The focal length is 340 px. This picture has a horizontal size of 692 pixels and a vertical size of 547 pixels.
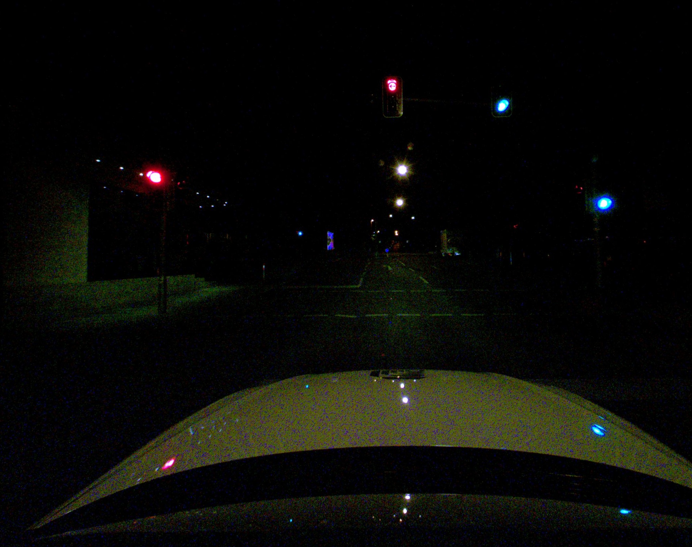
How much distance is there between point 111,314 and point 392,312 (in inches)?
243

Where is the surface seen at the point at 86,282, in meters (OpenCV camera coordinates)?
(-5.54, 0.16, 8.23)

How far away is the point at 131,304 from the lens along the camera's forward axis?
30.8 ft

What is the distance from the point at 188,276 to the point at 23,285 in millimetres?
4742

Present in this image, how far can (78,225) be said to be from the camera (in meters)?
7.95

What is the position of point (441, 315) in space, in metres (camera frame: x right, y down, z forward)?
(2.08, 0.89, 7.11)

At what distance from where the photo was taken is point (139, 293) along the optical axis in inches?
384

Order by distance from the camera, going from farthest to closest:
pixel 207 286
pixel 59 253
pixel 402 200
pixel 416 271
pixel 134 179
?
pixel 402 200 → pixel 416 271 → pixel 207 286 → pixel 134 179 → pixel 59 253

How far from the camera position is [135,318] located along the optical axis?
7740 millimetres

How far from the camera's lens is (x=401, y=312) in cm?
759

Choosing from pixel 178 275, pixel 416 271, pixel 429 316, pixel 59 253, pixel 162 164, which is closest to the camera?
pixel 429 316

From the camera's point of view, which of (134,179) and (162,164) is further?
(162,164)

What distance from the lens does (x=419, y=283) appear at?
13.1 meters

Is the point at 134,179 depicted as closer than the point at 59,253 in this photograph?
No

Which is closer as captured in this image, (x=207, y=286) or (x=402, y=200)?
(x=207, y=286)

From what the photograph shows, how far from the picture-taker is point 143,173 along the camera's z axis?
322 inches

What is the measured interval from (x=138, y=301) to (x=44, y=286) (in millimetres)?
2446

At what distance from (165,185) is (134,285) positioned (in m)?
2.93

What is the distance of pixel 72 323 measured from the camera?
7.46 meters

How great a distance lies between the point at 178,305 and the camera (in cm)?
930

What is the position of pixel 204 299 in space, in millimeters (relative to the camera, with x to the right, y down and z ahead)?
(-3853, 687, 10148)

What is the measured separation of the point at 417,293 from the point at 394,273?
7.04 m

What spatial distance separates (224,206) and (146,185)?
3328 mm
